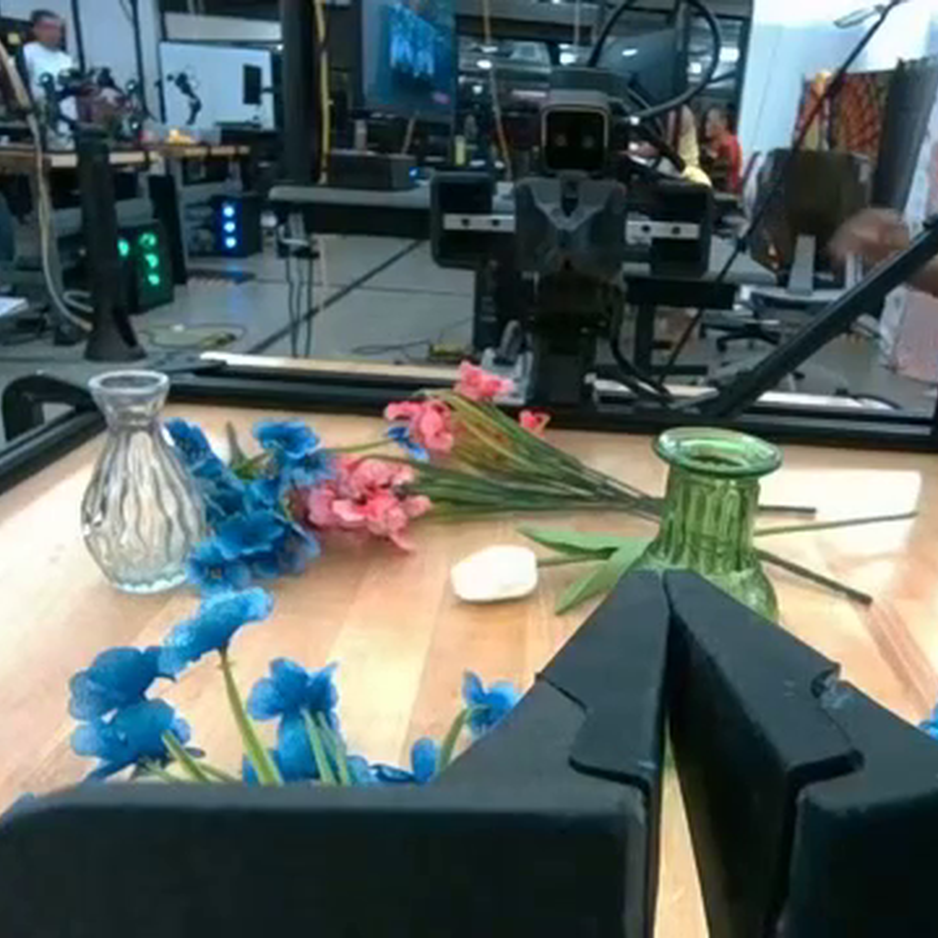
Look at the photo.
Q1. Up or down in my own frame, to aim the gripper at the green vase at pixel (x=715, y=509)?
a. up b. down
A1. b. down

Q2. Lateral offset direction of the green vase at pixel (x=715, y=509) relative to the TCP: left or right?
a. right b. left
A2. a. right

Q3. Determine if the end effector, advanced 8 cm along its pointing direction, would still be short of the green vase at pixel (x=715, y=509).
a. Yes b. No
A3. a. Yes

